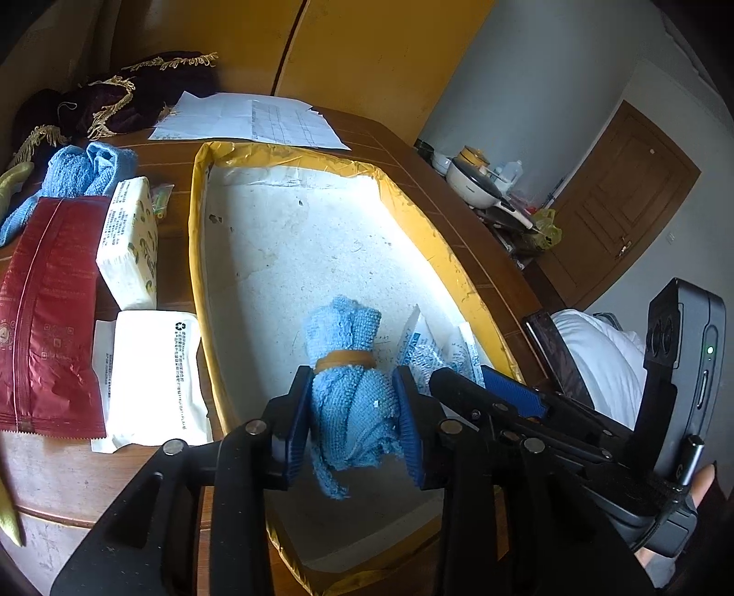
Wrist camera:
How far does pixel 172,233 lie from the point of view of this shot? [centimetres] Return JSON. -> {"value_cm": 18.1}
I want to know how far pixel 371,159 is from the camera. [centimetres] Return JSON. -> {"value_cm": 40.2}
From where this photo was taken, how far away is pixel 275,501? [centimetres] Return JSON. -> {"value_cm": 10.6}
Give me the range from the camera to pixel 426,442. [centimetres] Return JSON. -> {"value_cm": 7.2}
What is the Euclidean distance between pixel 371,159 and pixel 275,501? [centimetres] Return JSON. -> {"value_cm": 43.8}
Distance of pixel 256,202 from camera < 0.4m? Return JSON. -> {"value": true}
